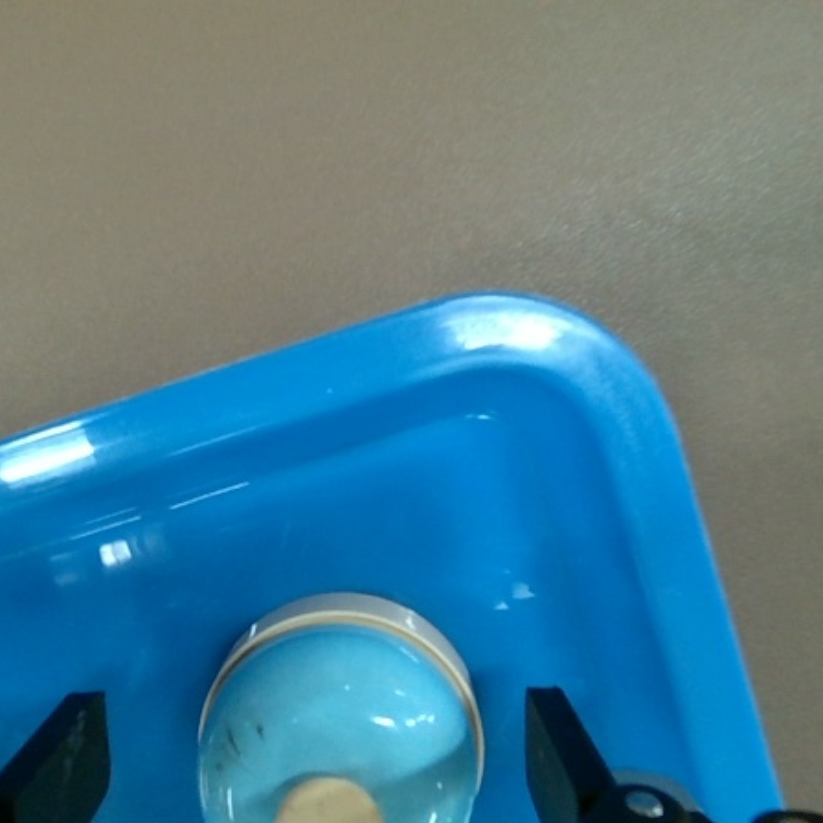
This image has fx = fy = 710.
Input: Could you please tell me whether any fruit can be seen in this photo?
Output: No, there is no fruit in view.
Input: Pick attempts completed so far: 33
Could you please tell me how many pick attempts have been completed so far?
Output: 33 pick attempts.
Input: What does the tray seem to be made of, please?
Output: It seems to be made of smooth, glossy plastic.
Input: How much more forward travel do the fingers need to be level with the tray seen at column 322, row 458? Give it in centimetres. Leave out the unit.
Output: 0.6
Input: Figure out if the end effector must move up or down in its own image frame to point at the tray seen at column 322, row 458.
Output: up
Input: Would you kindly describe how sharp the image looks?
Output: Slightly soft and grainy.
